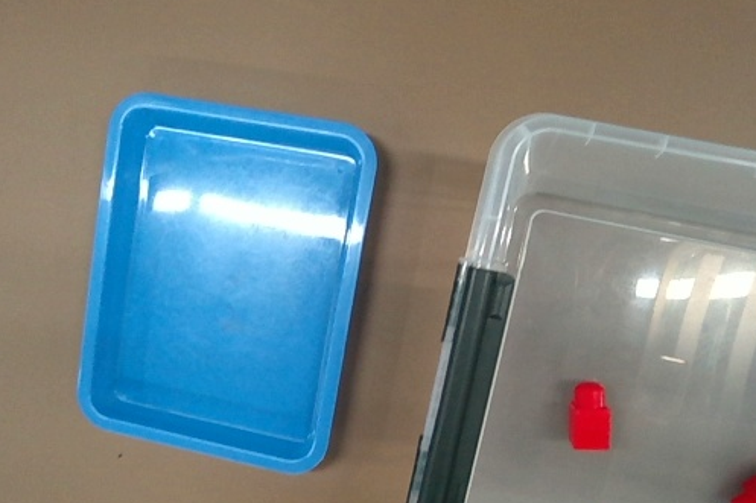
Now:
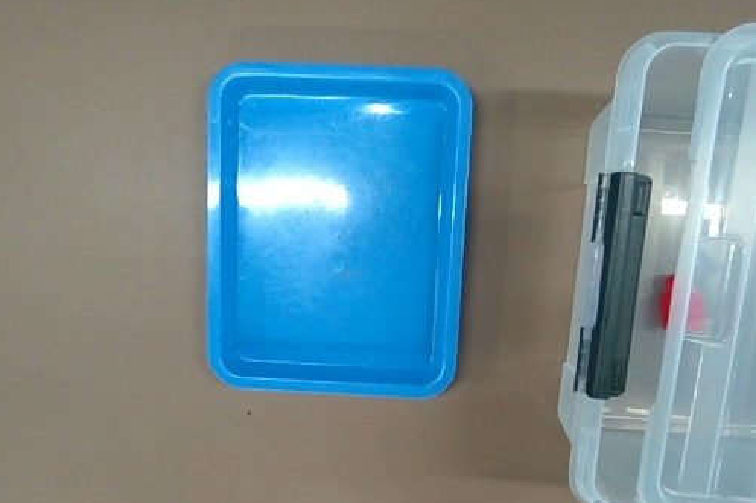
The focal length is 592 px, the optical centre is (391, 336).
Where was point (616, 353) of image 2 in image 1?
[451, 472]
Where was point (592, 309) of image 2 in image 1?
[433, 417]
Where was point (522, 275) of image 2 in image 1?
[418, 356]
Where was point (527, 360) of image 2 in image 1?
[413, 450]
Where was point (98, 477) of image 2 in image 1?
out of view
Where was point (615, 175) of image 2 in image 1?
[469, 269]
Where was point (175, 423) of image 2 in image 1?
[44, 453]
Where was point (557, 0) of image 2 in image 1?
[489, 65]
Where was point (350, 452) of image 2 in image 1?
out of view
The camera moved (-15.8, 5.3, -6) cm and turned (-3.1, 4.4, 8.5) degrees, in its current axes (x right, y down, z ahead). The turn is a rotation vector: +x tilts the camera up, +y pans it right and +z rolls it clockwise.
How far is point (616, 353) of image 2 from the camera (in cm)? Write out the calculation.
Match in image 1: (451, 472)
Lens distortion: small
Without the rotation = (451, 472) rotated by (3.1, -4.4, -8.5) degrees = (422, 431)
Shift in x = 422 - 616 = -194 px
Pixels from centre = 422 - 391 = 31 px
Depth = (focal length * move right - pixels from centre * move ahead) / shift = (592 * (-15.8) - 31 * (-6)) / (-194) = (-9353.6 - (-186)) / (-194) = -9167.6 / (-194) = 47.3 cm
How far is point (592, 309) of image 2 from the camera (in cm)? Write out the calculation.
Match in image 1: (433, 417)
Lens distortion: small
Without the rotation = (433, 417) rotated by (3.1, -4.4, -8.5) degrees = (397, 381)
Shift in x = 397 - 592 = -195 px
Pixels from centre = 397 - 391 = 6 px
Depth = (focal length * move right - pixels from centre * move ahead) / shift = (592 * (-15.8) - 6 * (-6)) / (-195) = (-9353.6 - (-36)) / (-195) = -9317.6 / (-195) = 47.8 cm
